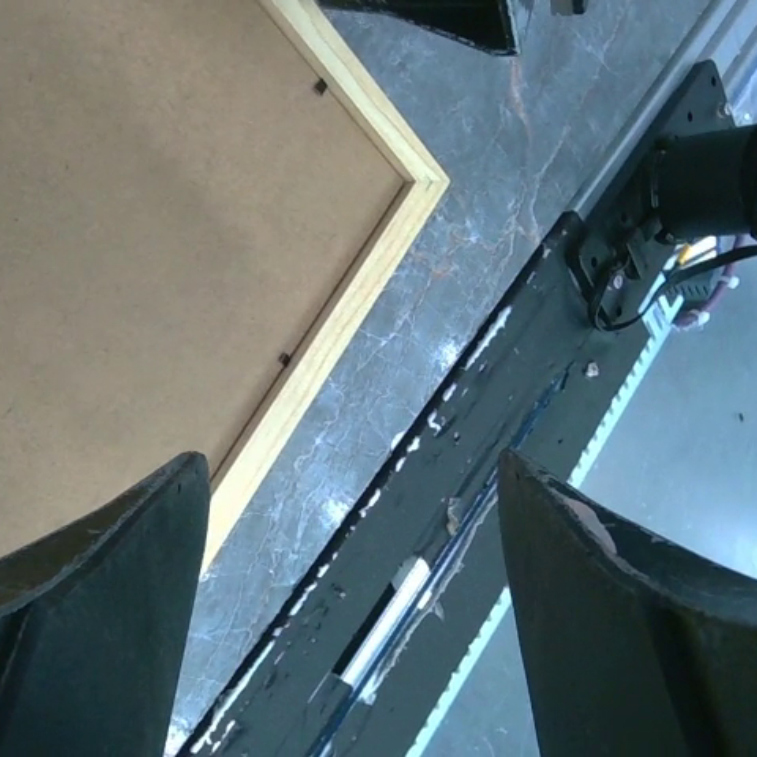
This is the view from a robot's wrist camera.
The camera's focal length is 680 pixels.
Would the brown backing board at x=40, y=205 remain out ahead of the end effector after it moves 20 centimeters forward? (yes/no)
no
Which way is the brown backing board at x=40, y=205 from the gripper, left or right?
left
